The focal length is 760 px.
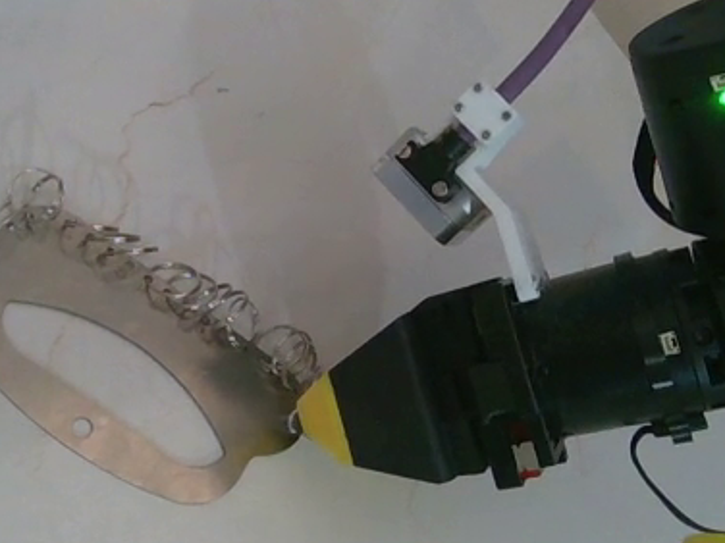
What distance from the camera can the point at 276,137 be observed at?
0.40m

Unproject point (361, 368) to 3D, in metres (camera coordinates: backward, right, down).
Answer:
(-0.267, -0.001, 0.034)

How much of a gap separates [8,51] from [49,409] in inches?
6.98

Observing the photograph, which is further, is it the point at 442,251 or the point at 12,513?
the point at 442,251

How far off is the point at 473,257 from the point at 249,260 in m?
0.14

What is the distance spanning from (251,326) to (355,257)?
7.8 centimetres

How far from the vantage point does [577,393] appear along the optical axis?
0.25 metres

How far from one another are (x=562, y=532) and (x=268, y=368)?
0.536ft

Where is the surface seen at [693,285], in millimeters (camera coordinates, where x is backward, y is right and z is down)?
(-243, 100, 5)

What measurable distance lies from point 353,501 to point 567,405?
11.2 centimetres

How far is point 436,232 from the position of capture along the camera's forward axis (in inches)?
10.86

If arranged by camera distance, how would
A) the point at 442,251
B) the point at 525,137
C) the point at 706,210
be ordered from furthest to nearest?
the point at 525,137 > the point at 442,251 > the point at 706,210

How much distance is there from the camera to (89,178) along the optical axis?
0.33 meters

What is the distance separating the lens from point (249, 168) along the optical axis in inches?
15.07

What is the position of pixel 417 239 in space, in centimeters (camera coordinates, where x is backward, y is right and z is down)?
(-42.0, 2.9, -1.7)

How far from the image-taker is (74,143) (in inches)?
13.14

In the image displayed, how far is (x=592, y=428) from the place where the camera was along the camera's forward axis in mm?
253

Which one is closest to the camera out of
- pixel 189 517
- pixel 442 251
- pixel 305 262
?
pixel 189 517

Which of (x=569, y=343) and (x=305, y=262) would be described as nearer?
(x=569, y=343)

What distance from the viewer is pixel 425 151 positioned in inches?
10.84

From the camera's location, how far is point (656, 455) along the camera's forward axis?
1.416 feet

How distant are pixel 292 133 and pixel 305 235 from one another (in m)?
0.07
